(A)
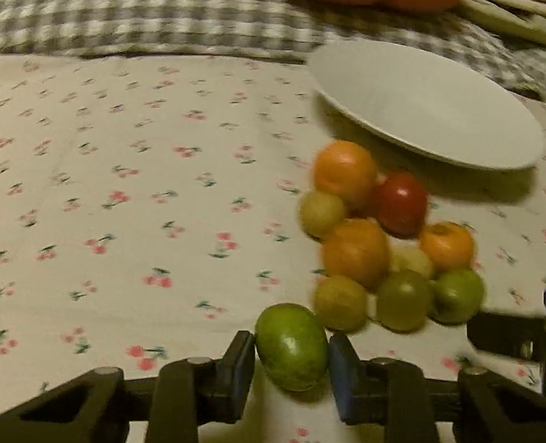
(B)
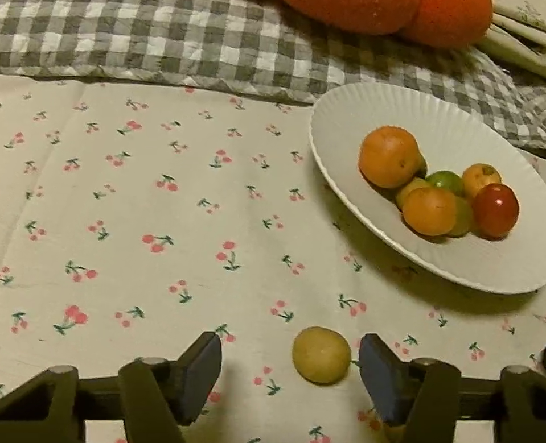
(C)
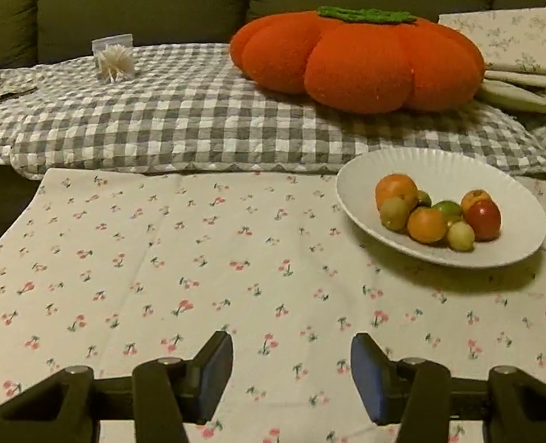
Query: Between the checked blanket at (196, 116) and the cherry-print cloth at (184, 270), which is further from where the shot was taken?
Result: The checked blanket
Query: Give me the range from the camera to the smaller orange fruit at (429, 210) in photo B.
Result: 9.8 inches
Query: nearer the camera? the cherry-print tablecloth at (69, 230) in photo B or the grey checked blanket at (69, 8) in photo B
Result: The cherry-print tablecloth
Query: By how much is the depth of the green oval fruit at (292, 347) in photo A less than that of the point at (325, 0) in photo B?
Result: 6.7 inches
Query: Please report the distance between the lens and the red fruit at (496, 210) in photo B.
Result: 10.4 inches
